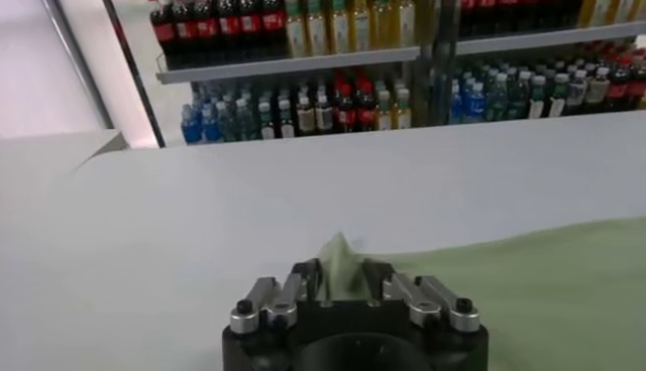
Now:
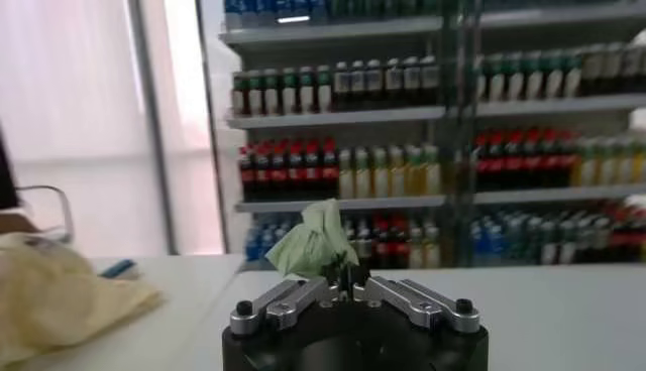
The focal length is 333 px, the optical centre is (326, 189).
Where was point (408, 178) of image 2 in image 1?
[374, 24]
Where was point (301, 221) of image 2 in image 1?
[248, 91]
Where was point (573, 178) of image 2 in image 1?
[582, 15]
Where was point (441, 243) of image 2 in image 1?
[413, 108]
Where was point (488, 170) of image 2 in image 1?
[477, 8]
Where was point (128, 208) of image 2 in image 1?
[43, 90]
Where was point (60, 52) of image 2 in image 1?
out of view
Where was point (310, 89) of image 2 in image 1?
out of view
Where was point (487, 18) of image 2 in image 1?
out of view
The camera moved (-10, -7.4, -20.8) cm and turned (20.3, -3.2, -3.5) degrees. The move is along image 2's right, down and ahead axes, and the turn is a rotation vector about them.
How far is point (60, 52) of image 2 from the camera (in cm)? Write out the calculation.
Match in image 1: out of view, so can't triangulate
Depth ≈ 182.7 cm
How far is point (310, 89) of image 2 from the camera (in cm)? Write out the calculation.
Match in image 1: out of view, so can't triangulate
Depth ≈ 131.3 cm
